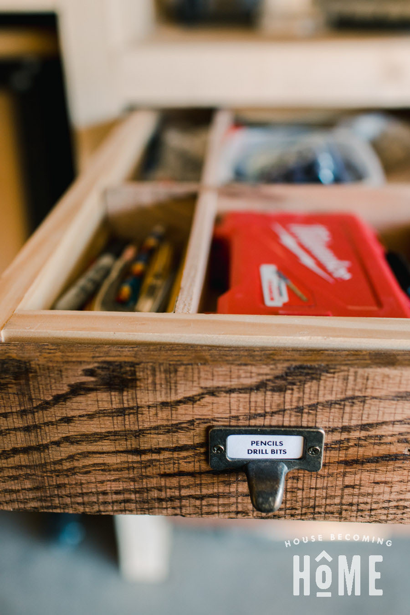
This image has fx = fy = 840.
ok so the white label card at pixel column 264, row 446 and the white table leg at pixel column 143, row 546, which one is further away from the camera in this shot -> white table leg
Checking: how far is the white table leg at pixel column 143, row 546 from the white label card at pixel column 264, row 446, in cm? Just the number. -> 72.8
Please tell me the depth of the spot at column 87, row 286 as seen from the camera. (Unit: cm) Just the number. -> 74.8
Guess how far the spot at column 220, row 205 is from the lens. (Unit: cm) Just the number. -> 82.7
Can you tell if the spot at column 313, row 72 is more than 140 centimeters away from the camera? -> No
